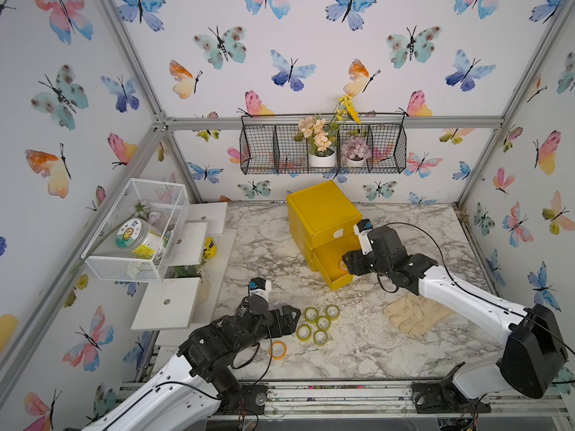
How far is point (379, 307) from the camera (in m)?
0.93
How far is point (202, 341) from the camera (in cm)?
51.4
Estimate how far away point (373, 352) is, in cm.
84.1
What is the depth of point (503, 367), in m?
0.46
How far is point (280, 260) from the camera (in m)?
1.05
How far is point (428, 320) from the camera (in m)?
0.89
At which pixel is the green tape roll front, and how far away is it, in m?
(320, 337), 0.864 m
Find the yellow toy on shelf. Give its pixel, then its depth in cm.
(210, 246), 99.2 cm
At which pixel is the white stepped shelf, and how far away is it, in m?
(210, 248), 0.997 m
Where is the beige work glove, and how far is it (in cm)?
(414, 316), 90.0 cm
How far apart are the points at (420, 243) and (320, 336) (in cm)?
54.5
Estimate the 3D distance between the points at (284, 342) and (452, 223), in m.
0.84
